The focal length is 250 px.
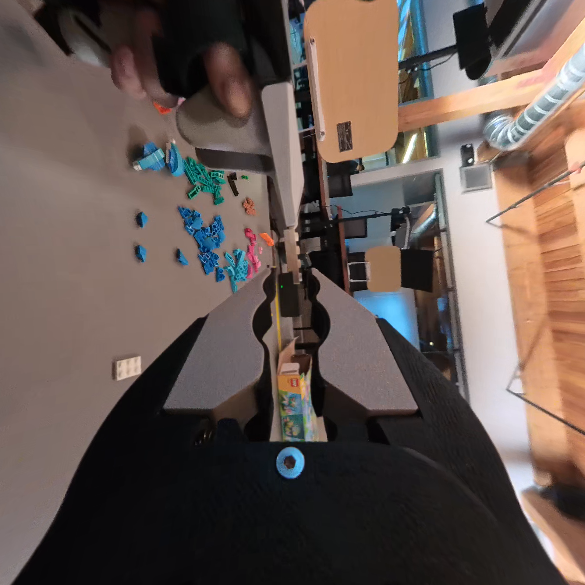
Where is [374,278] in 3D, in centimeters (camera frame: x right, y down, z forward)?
(61.5, -10.2, 185.2)

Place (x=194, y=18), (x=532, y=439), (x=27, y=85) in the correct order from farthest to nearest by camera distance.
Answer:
(x=532, y=439)
(x=27, y=85)
(x=194, y=18)

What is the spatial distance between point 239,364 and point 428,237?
15.464 feet

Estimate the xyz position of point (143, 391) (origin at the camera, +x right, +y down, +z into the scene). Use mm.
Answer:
(-42, 28, 68)

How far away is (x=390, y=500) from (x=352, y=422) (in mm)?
20

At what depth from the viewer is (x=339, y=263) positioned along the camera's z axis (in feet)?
6.542

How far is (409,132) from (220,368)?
5325mm

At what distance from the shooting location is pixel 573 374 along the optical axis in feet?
9.887

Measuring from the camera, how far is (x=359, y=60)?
0.625m

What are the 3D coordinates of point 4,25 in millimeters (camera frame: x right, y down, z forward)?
(-186, -173, 159)

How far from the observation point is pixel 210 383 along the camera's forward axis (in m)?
0.071

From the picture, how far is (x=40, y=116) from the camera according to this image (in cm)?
17.4

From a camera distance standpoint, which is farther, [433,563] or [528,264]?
[528,264]

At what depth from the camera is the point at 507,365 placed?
11.440 ft

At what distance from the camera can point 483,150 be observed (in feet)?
11.232

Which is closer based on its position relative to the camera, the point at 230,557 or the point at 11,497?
the point at 230,557

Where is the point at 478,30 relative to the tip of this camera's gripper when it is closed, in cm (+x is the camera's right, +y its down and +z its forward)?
(53.7, -74.1, 55.3)

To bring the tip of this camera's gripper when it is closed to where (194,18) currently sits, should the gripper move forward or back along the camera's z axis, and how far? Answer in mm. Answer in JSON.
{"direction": "back", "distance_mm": 51}

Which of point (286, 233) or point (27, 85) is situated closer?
point (286, 233)

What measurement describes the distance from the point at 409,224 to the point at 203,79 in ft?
6.153

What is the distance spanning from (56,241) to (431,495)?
0.811 ft

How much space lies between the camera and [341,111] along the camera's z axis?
0.670m

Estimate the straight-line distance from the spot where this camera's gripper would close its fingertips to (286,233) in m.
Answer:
0.023

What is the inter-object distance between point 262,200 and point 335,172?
7.893 ft

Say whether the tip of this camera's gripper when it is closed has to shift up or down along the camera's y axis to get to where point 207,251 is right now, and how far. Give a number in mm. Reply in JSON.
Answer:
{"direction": "up", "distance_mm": 46}

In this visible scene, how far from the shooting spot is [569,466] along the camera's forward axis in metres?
3.204

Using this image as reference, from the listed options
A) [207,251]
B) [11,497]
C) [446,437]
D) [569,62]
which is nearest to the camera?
[446,437]
